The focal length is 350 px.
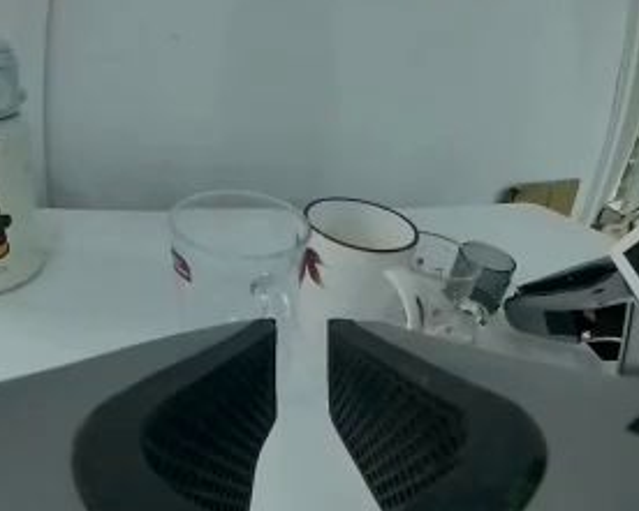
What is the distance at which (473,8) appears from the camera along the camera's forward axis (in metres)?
0.564

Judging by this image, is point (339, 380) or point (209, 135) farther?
point (209, 135)

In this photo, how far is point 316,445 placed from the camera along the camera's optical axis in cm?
19.9

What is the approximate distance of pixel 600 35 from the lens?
90.3 centimetres

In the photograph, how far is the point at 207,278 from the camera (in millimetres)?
172

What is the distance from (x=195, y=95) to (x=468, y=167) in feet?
2.111

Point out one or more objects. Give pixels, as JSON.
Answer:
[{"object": "clear glass", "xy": [232, 248]}]

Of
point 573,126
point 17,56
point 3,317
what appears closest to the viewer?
point 3,317

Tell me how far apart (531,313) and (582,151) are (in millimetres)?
1300

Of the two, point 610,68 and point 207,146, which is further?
point 610,68

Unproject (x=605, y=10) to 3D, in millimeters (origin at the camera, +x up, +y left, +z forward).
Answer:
(797, -1073, 860)

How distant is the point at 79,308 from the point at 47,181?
0.937 feet

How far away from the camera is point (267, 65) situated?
17.69 inches

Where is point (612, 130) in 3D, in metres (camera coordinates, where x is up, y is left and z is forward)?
(0.470, -1.329, 1.254)

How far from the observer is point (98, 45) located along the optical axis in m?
0.334

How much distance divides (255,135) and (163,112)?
14.4 centimetres

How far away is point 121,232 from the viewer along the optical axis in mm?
331

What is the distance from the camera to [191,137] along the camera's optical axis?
1.497ft
